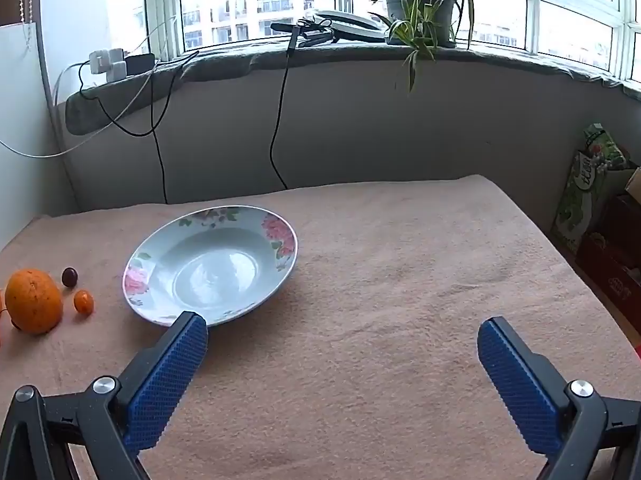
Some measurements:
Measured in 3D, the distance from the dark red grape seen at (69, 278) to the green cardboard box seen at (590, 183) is 97.5 centimetres.
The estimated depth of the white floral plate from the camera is 32.2 centimetres.
